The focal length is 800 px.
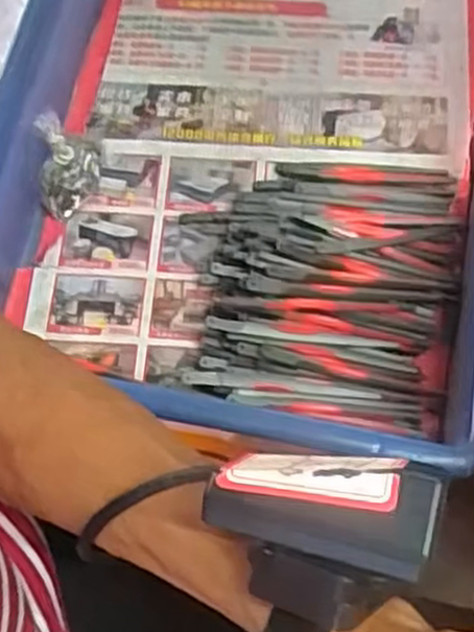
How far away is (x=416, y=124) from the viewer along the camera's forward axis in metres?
0.490

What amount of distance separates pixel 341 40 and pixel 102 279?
21.8 centimetres

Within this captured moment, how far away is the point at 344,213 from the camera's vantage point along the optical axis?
0.452 metres

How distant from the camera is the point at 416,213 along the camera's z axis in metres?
0.453

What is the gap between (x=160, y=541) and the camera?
0.272 meters

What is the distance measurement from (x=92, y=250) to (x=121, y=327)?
52 millimetres

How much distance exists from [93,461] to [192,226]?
0.217 m

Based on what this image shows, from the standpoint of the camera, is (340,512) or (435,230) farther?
(435,230)

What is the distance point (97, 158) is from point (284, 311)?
0.157 meters

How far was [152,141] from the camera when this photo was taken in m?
0.493

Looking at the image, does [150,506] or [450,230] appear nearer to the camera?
[150,506]

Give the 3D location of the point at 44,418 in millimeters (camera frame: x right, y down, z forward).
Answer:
(-69, 37, 293)

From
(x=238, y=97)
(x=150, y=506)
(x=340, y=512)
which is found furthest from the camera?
(x=238, y=97)

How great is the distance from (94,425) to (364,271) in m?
0.191

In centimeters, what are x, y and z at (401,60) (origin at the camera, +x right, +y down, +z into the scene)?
(10.5, -16.3, 50.5)

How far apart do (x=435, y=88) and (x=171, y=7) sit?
0.180 m

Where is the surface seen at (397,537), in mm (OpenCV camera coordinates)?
(46, 63, 224)

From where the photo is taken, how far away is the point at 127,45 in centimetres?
52.0

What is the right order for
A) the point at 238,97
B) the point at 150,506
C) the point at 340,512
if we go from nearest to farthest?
1. the point at 340,512
2. the point at 150,506
3. the point at 238,97

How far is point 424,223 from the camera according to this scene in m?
0.450

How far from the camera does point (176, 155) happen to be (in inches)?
19.30

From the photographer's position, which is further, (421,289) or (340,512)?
(421,289)

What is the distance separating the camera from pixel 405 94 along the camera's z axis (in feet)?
1.624
